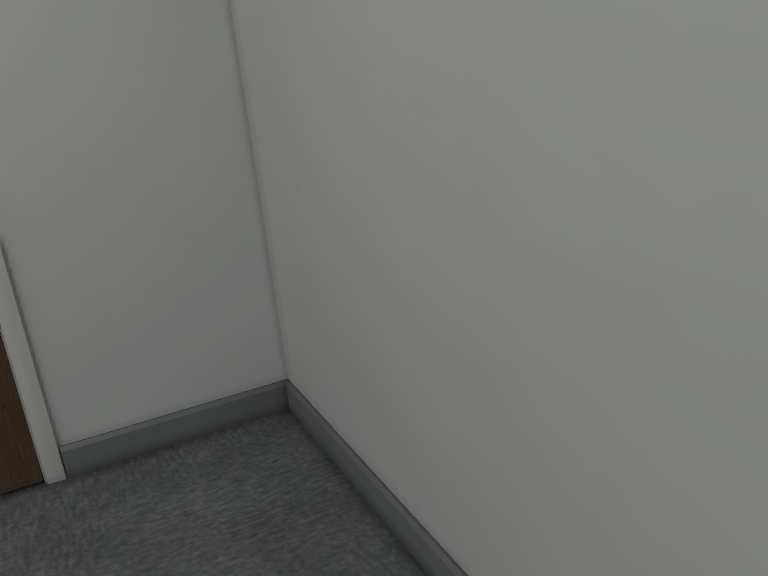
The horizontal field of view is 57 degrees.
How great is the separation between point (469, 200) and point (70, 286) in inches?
51.59

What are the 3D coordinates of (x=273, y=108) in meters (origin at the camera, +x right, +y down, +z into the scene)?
(-0.282, -0.458, 1.796)

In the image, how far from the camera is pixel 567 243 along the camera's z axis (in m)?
0.885

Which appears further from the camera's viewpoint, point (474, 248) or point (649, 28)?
point (474, 248)

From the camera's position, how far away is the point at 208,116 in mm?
1970

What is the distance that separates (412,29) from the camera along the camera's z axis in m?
1.100

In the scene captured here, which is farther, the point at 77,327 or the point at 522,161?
the point at 77,327

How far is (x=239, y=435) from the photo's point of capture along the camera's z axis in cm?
217.6

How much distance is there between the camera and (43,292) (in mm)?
1893

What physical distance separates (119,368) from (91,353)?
0.091m

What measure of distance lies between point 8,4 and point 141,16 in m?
0.306

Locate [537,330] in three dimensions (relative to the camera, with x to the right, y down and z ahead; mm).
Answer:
(215, 60, 986)

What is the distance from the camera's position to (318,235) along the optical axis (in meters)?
1.712

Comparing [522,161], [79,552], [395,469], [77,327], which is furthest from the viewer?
[77,327]

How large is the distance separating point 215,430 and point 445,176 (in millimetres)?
1409

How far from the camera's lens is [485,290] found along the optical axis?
1.084 metres

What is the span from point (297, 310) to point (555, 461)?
113.2 centimetres

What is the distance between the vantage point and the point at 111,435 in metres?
2.066

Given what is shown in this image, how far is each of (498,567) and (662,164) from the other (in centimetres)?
83.1

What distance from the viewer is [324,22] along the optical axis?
4.566 feet

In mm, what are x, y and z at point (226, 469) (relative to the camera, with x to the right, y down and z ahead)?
(-449, 517, 2004)

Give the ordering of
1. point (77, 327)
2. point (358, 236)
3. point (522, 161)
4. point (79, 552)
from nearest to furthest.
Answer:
point (522, 161), point (358, 236), point (79, 552), point (77, 327)

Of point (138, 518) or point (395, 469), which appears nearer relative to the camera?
point (395, 469)
